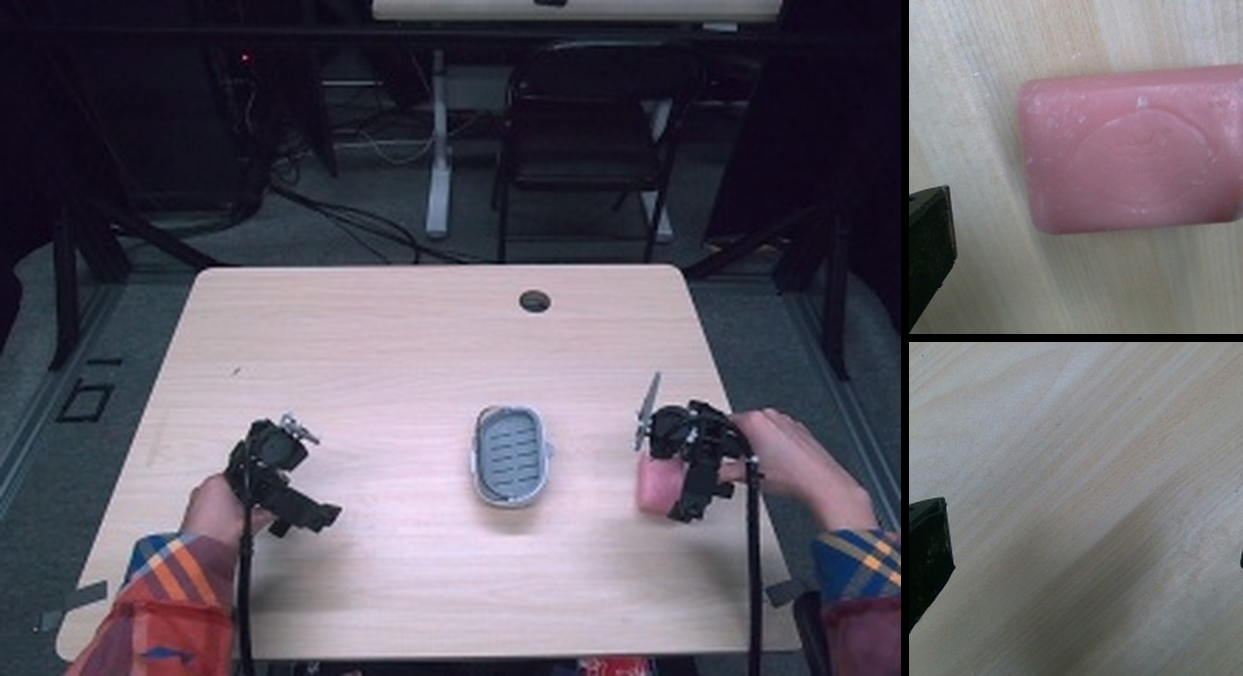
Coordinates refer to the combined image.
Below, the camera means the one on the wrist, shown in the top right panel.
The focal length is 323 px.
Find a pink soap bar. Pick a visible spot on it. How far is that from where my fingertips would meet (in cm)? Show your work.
Where the fingertips would meet: pixel (1106, 195), depth ≈ 11.2 cm
Pink soap bar: pixel (1141, 148), depth ≈ 10.0 cm
Ahead = object depth − fingertip depth = 10.0 − 11.2 = -1.2 cm
Right of the fingertips ≈ 1.0 cm
Down from the fingertips ≈ -1.5 cm
Distance = √(ahead² + right² + down²) = √((-1.2)² + 1.0² + (-1.5)²) = 2.2 cm
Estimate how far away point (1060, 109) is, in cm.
9.7
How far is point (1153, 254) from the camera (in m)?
0.14
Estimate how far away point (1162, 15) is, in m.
0.11
